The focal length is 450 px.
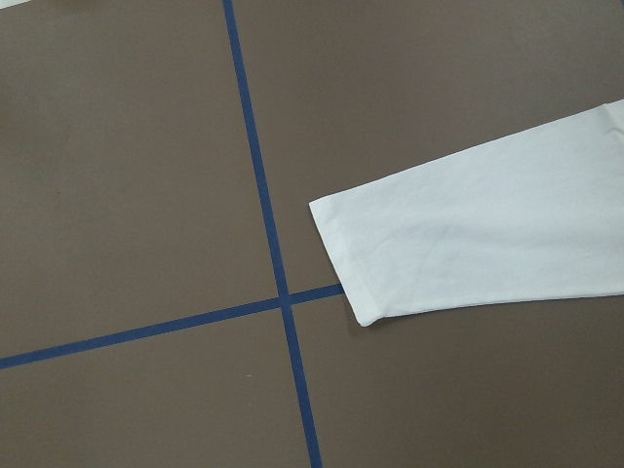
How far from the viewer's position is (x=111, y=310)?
440 millimetres

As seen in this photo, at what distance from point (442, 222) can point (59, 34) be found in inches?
18.27

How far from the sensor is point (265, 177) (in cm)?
45.3

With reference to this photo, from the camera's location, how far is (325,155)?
1.483 feet

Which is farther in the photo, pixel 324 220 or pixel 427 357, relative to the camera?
pixel 324 220

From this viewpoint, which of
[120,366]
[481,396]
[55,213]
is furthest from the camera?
[55,213]

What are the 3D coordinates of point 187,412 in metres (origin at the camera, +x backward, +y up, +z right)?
(-0.416, -0.162, -0.115)

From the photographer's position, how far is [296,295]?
0.428 meters

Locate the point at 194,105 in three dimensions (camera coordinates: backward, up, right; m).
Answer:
(-0.475, 0.137, -0.123)

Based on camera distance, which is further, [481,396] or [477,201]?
[477,201]

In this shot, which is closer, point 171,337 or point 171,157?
point 171,337

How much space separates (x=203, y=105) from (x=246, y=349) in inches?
9.95

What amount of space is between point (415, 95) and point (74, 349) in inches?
16.44

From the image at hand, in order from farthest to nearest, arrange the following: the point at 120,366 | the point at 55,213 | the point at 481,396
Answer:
the point at 55,213
the point at 120,366
the point at 481,396

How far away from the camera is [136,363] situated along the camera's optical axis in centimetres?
42.9

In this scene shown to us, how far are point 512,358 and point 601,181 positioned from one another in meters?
0.186

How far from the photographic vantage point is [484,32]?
462 mm

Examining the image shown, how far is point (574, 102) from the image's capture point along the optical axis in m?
0.441

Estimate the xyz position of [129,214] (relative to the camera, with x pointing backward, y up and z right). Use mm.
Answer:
(-457, 22, -185)

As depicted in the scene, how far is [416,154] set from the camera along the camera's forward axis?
444 mm

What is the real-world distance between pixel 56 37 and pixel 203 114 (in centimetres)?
20.1

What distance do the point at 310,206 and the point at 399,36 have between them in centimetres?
20.2

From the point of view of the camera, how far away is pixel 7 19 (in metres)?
0.515
